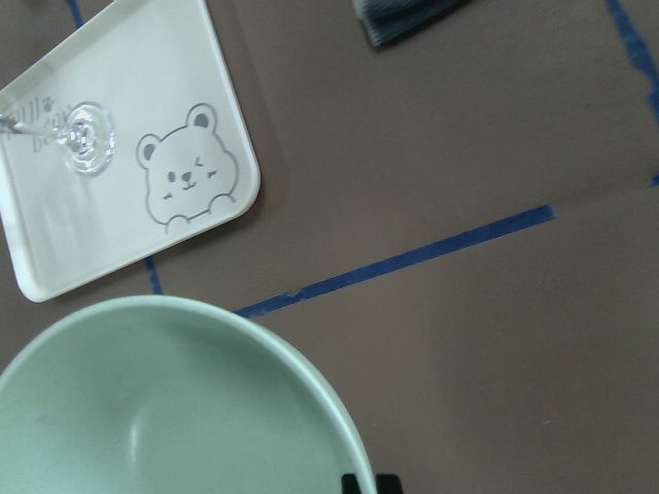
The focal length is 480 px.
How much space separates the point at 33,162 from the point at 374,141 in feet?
1.214

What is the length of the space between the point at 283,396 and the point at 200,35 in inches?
12.94

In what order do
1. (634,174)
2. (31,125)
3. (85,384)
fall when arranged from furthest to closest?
(31,125) > (634,174) > (85,384)

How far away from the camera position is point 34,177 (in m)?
0.490

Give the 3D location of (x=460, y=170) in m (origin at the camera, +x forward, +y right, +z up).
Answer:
(0.315, 0.086, 0.050)

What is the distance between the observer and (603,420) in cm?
28.6

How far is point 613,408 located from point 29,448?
302mm

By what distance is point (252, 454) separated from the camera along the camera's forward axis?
7.38 inches

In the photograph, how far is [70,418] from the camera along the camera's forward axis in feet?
0.615

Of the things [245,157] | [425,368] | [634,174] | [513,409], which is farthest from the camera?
[245,157]

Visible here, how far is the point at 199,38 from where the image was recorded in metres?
0.397

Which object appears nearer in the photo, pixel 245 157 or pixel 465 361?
pixel 465 361

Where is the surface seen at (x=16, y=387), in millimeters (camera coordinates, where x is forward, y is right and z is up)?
(177, -117, -53)

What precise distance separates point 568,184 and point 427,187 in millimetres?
86

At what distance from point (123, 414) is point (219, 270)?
0.691ft

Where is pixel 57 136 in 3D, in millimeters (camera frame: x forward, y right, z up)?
(473, -272, 109)

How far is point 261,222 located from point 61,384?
21.5 centimetres

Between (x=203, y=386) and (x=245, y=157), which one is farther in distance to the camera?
(x=245, y=157)

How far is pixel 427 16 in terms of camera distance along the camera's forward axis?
313mm

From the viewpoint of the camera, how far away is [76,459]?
0.616 feet

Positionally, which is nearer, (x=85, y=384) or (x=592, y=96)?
(x=85, y=384)

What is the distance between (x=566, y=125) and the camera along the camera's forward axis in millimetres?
287

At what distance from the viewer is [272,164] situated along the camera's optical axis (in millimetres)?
374
